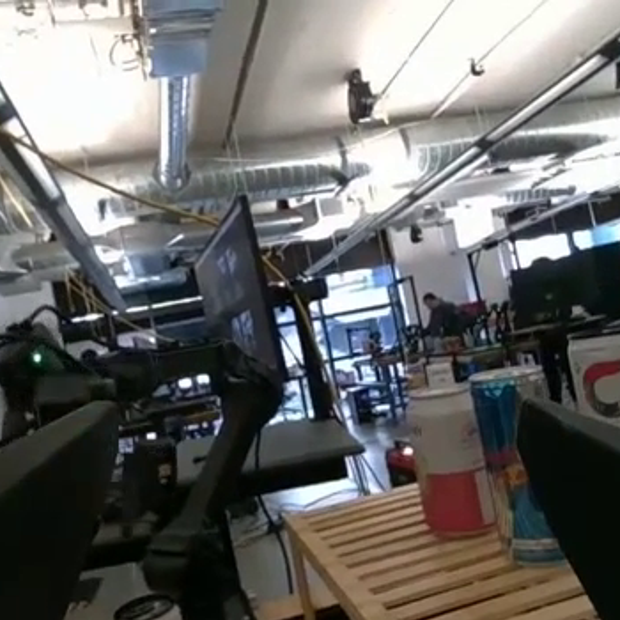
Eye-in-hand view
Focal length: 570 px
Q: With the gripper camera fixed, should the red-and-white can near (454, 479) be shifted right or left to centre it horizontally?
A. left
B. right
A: A.
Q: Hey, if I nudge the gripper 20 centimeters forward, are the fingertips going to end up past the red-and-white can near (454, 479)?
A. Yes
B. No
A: B.
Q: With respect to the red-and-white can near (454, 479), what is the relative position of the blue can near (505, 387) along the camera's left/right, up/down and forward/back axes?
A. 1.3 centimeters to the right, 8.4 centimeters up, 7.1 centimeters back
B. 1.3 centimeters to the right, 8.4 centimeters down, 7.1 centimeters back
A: A.
